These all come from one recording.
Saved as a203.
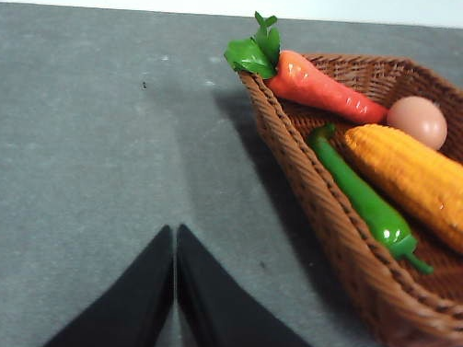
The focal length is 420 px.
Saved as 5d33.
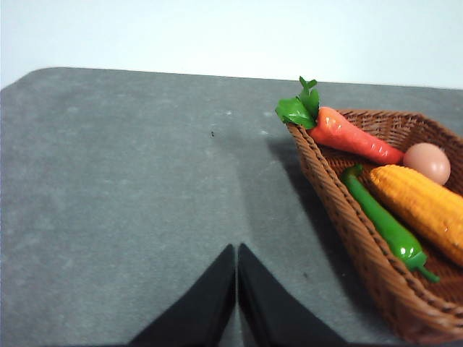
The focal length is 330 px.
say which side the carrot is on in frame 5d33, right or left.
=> right
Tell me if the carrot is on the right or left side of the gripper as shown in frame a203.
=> right
